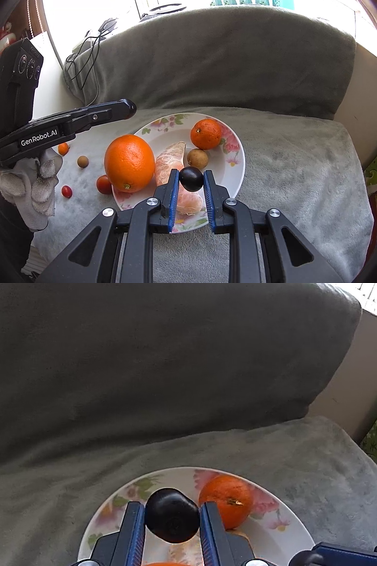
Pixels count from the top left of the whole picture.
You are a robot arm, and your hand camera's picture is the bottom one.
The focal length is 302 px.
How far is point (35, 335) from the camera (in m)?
0.195
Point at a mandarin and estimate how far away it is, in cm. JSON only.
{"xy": [225, 500], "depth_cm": 20.8}
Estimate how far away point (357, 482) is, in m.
0.326
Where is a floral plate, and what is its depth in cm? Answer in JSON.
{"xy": [289, 541], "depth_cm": 21.8}
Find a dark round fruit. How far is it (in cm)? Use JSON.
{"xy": [173, 526], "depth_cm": 11.8}
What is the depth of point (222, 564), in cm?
8.0
